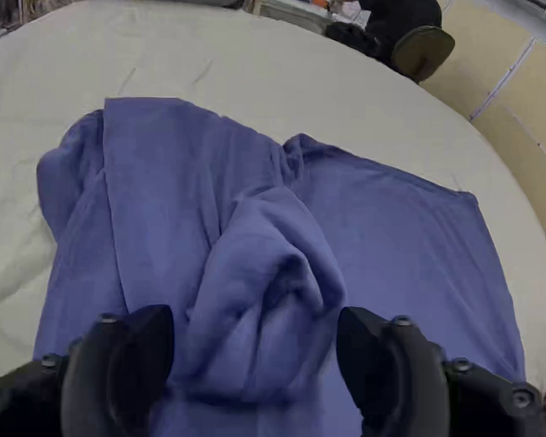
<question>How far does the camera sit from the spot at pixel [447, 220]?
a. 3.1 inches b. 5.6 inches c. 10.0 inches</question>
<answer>c. 10.0 inches</answer>
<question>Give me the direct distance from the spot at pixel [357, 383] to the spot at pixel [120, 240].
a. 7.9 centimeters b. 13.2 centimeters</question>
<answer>b. 13.2 centimeters</answer>
